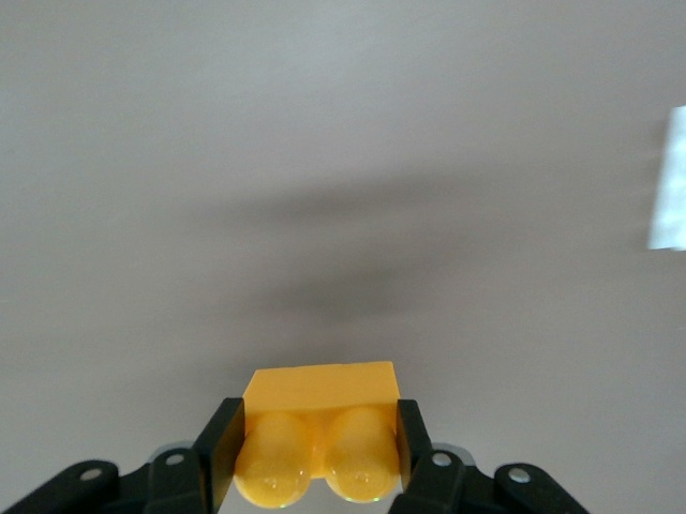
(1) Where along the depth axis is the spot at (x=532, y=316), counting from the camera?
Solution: about 16.3 in
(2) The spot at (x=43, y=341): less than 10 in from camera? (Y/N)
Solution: N
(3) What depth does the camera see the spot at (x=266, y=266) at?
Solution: about 15.3 in
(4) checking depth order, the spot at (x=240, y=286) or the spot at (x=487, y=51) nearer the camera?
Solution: the spot at (x=487, y=51)
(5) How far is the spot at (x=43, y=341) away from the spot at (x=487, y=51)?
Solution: about 19.3 in
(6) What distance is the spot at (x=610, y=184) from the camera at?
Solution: about 14.6 in
